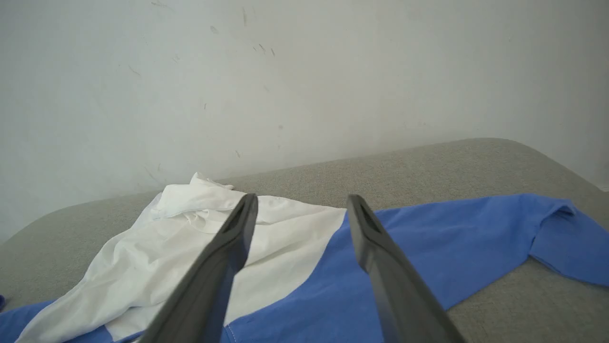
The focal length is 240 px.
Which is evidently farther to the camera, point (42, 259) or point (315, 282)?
point (42, 259)

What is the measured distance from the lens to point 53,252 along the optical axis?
0.371 m

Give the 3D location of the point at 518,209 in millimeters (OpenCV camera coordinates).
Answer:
(224, 41, 236)

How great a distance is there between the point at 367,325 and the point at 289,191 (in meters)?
0.220

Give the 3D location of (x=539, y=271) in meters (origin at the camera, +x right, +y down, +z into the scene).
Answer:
(0.208, 0.089, 0.196)

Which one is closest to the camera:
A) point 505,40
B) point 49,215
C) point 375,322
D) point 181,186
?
point 375,322

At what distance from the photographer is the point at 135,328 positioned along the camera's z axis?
22.2 centimetres

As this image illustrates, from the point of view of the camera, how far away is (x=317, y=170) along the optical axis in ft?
1.366

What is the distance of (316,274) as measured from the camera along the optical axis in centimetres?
22.8

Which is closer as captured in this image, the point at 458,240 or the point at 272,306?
the point at 272,306

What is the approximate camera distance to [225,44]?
1.466ft

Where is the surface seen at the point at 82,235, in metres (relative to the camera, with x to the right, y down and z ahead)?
(-0.380, 0.114, 0.396)

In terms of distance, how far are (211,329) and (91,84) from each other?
0.667m

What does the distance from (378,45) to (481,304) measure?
41.5 centimetres

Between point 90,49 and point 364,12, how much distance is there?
0.545 meters

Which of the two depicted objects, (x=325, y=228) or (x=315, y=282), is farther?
(x=325, y=228)

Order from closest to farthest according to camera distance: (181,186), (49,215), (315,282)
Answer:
(315,282) < (181,186) < (49,215)

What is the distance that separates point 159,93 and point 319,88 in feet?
1.131

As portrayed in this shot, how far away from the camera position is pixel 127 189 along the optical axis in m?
0.670

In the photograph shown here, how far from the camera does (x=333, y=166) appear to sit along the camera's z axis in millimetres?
414

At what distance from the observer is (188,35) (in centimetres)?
44.3

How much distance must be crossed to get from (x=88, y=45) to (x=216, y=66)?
267mm

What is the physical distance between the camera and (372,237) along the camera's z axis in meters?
0.083
